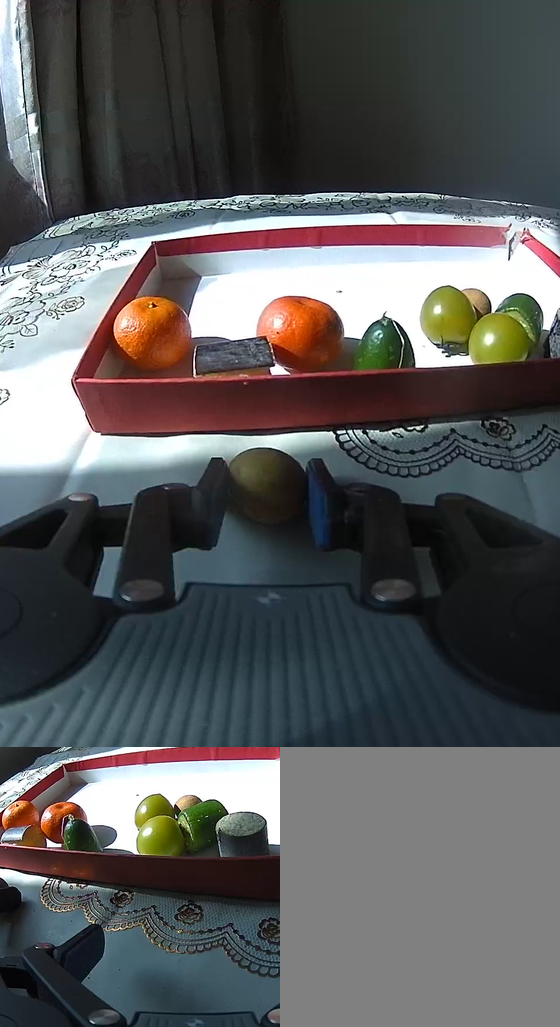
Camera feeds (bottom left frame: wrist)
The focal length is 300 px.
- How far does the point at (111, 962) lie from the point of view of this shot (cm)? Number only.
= 18
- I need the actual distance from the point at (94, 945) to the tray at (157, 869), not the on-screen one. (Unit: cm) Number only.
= 8
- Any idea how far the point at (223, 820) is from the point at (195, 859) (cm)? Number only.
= 5
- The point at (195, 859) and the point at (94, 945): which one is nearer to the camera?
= point at (94, 945)
